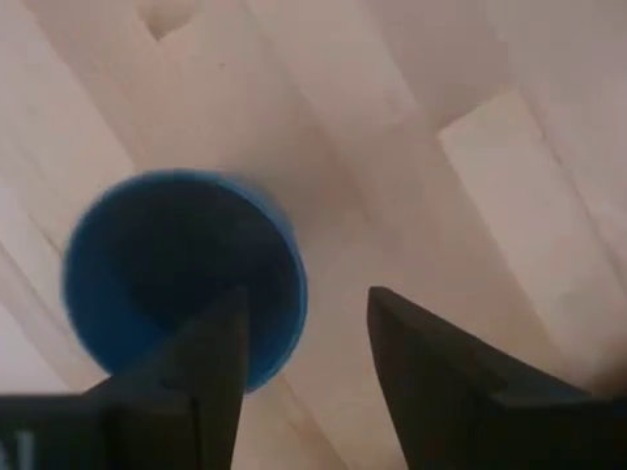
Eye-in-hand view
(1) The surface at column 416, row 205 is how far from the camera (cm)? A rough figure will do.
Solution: That's 23 cm.
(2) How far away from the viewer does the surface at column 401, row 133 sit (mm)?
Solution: 222 mm, roughly.
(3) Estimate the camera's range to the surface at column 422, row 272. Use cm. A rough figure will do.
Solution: That's 24 cm.
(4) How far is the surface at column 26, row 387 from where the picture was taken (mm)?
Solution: Looks like 251 mm.
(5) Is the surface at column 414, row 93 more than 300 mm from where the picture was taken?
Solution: No.
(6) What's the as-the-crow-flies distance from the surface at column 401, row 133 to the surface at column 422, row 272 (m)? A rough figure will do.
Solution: It's about 0.08 m.
